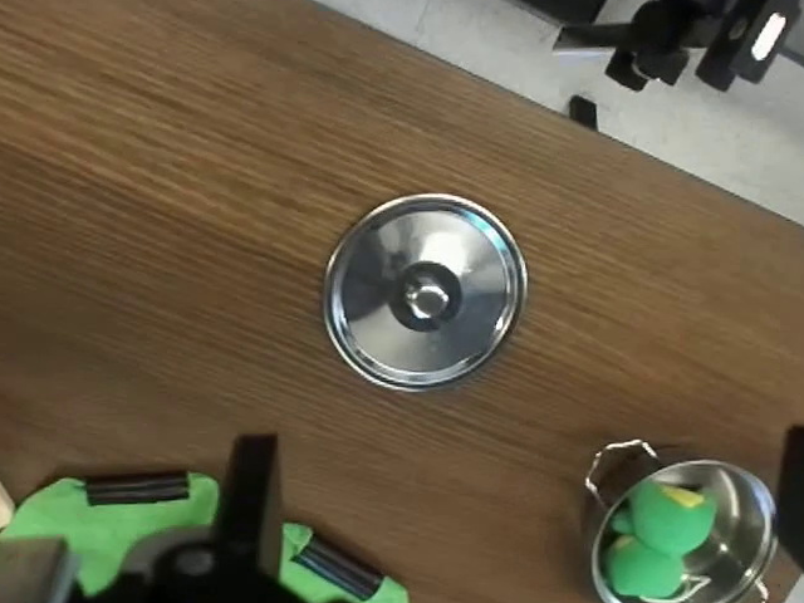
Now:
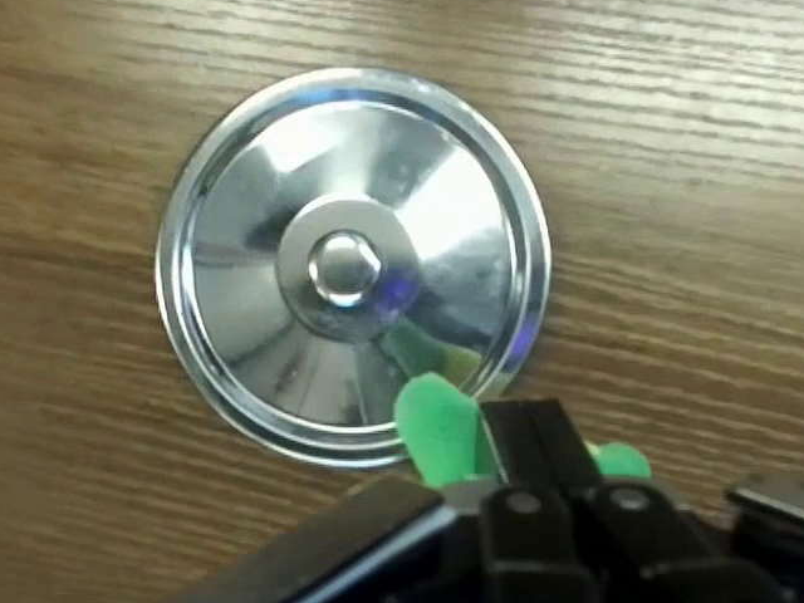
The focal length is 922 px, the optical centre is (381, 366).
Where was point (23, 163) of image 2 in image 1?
[261, 202]
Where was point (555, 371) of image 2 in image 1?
[508, 361]
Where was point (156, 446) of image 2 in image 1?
[302, 363]
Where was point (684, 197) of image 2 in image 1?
[588, 294]
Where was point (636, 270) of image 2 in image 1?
[557, 322]
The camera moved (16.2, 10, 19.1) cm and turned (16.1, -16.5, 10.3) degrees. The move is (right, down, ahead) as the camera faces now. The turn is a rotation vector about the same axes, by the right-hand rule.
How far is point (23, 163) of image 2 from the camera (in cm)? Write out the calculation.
Match in image 1: (261, 202)
Lens distortion: small
Without the rotation = (261, 202) rotated by (-16.1, 16.5, -10.3) degrees = (525, 463)
Parallax in x = 525 - 23 = 502 px
Pixels from centre = 525 - 381 = 144 px
Depth = (focal length * move right - pixels from centre * move ahead) / parallax = (922 * 16.2 - 144 * 19.1) / 502 = (14936.4 - 2750.4) / 502 = 12186 / 502 = 24.3 cm
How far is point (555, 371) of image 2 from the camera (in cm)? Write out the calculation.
Match in image 1: (508, 361)
Lens distortion: small
Without the rotation = (508, 361) rotated by (-16.1, 16.5, -10.3) degrees = (831, 586)
Parallax in x = 831 - 555 = 276 px
Pixels from centre = 831 - 381 = 450 px
Depth = (focal length * move right - pixels from centre * move ahead) / parallax = (922 * 16.2 - 450 * 19.1) / 276 = (14936.4 - 8595) / 276 = 6341.4 / 276 = 23.0 cm
